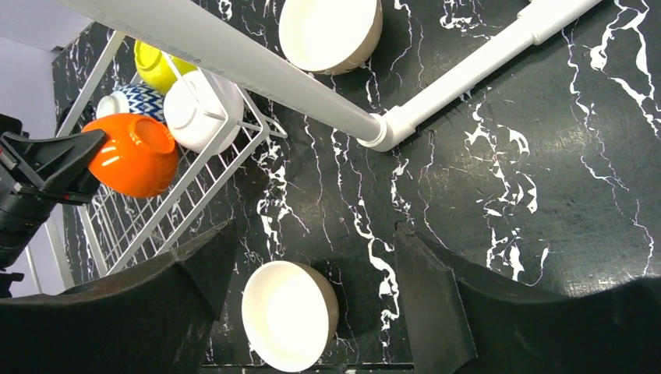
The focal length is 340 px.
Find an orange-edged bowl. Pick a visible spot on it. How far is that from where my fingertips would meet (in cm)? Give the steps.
Where the fingertips would meet: at (313, 230), depth ≈ 14.9 cm
Orange-edged bowl: at (134, 163), depth ≈ 38.7 cm
Forward = object depth - fingertip depth = 38.7 - 14.9 = 23.8 cm
Right of the fingertips ≈ -21.9 cm
Down from the fingertips ≈ -4.9 cm
Distance = √(forward² + right² + down²) = √(23.8² + (-21.9)² + (-4.9)²) = 32.7 cm
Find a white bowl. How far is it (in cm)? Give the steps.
Location: (329, 31)
Edge pixels: (279, 37), (379, 37)
Span in the image = 379 - 279 = 100 px
Real span ≈ 11.2 cm
Depth = focal length · real span / span in the image = 340 · 11.2 / 100 = 38.1 cm
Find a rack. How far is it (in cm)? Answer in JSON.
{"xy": [127, 230], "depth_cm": 60.5}
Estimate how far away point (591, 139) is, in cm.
28.3
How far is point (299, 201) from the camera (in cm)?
42.9
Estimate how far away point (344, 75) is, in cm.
40.4
